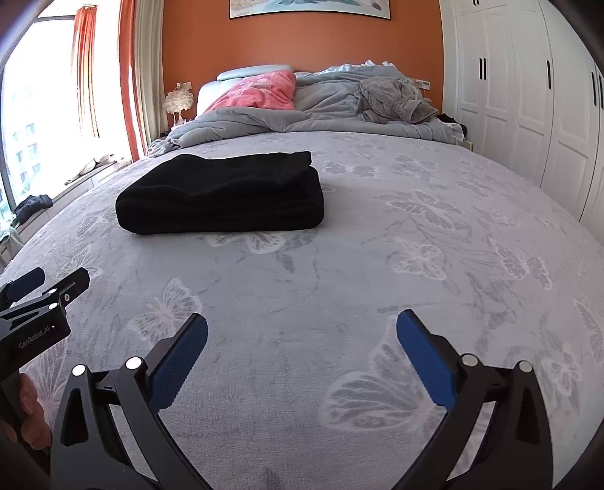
Is the spot at (x=228, y=170) farther from the camera than the spot at (x=442, y=305), or is it the other way around?
[a] the spot at (x=442, y=305) [b] the spot at (x=228, y=170)
Answer:
b
Is the spot at (x=356, y=318) farther from the camera than the spot at (x=352, y=391), or is it the other way around?
[a] the spot at (x=356, y=318) [b] the spot at (x=352, y=391)
Answer:
a
Is the spot at (x=360, y=189) farther from the camera than the spot at (x=275, y=266), or is it the other way around?
[a] the spot at (x=360, y=189) [b] the spot at (x=275, y=266)
Answer:
a
Depth of the spot at (x=190, y=430) from the viewer?
[a] 4 inches [b] 2 inches [c] 1 inch [d] 6 inches
Answer:
a
The spot at (x=275, y=266) from the spot at (x=190, y=430), distance?
[a] 13 inches [b] 6 inches [c] 2 inches [d] 3 inches
Answer:
b
Using depth, how far is the spot at (x=228, y=170) from the spot at (x=442, y=305)?
[a] 6 inches [b] 13 inches
Answer:
b
